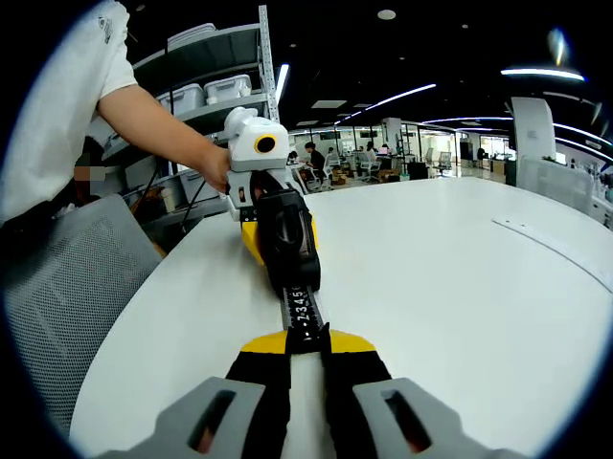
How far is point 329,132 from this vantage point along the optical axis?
5.20 metres

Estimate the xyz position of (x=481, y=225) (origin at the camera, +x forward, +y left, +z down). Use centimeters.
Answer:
(24.1, -27.6, -1.9)

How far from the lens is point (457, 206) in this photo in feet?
1.12

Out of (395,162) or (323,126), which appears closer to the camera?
(395,162)

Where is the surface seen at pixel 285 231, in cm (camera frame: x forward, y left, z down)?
(16.1, 1.9, -0.4)

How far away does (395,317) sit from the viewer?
0.423 ft

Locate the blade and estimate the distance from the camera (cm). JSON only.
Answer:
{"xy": [300, 308], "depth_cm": 14.0}

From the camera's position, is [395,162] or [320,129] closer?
[395,162]

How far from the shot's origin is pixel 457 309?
118 millimetres

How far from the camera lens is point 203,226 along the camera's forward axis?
0.46 m

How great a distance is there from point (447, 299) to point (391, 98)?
5.49 meters

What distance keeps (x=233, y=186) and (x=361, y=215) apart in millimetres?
226

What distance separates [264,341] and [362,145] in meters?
6.03

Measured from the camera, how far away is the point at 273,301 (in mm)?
169

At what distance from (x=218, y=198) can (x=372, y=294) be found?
1195 mm

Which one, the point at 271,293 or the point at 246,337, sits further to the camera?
the point at 271,293

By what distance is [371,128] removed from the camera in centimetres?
514.4

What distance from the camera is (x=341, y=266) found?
20.8 centimetres
